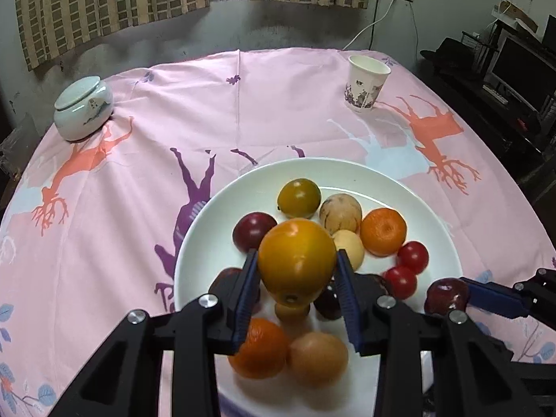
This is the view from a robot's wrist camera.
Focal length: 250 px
Is the claim 'the paper cup at <368, 73> is nearer the camera than the yellow fruit at <297, 251>' false?
A. yes
B. no

A

Would the paper cup at <368, 73> be cut away before the middle if you cropped the photo bit by bit from its left side?
A. no
B. yes

A

Using a camera frame where z increases straight out from the lens, is the z value of the paper cup at <368, 73> larger than that of the yellow fruit at <297, 251>?
A. yes
B. no

A

